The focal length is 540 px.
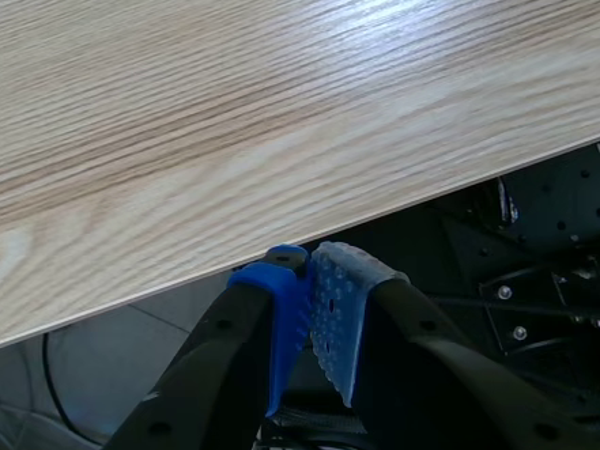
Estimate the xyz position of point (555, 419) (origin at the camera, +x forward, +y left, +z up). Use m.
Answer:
(0.069, -0.032, -0.025)

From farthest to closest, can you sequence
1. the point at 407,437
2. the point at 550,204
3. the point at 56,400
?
the point at 56,400, the point at 550,204, the point at 407,437

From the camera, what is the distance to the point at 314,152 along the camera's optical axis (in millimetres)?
172

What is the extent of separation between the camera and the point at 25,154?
0.557 feet

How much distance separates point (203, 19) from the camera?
177 mm

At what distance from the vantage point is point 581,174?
0.392 metres

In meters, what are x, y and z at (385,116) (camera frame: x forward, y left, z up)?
(0.175, -0.027, 0.035)

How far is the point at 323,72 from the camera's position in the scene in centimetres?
17.6

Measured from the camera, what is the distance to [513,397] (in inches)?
2.85

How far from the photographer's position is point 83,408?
0.816 metres

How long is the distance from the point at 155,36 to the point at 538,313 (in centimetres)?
31.3

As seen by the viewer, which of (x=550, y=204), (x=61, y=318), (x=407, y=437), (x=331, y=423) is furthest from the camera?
(x=550, y=204)

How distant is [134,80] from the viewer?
174 mm

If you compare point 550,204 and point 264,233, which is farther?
point 550,204

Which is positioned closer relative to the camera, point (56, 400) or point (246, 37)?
point (246, 37)

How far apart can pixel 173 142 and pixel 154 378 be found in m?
0.732

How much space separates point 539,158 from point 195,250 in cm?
11.3

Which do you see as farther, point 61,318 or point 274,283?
point 61,318

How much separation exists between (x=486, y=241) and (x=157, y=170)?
11.03 inches

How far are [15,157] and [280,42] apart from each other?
94mm

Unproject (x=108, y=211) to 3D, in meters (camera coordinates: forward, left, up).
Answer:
(0.168, 0.061, 0.004)

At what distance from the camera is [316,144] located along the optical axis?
17.3cm

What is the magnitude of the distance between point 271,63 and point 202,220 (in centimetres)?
5.6
